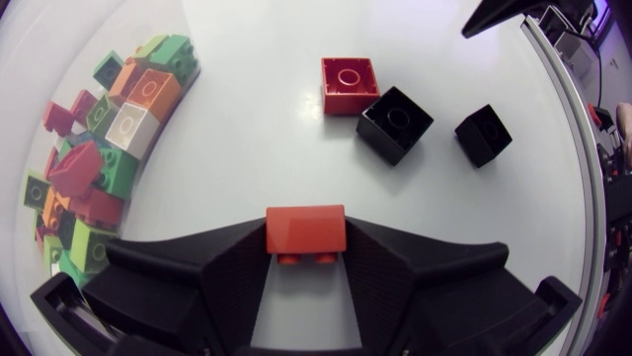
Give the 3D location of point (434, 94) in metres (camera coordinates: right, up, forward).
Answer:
(0.097, 0.051, 0.145)

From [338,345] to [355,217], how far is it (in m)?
0.07

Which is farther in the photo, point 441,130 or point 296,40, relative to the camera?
point 296,40

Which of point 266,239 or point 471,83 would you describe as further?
point 471,83

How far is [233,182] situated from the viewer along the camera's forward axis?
126mm

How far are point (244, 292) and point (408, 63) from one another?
185 mm

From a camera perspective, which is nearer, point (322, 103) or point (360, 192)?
point (360, 192)

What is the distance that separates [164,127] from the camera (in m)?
0.14

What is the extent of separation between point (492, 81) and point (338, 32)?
0.16 meters

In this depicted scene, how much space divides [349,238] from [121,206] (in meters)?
0.14

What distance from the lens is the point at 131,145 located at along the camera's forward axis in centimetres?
11.3

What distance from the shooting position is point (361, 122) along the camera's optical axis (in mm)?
118

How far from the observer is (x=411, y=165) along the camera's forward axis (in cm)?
12.5

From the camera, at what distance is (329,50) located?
163 mm

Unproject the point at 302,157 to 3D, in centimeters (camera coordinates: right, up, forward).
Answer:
(-0.2, 0.2, 13.0)

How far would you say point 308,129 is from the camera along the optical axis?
136mm

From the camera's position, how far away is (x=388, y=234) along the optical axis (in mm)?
66

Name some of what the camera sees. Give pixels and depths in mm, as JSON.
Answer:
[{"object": "held red brick", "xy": [304, 229], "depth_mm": 85}]
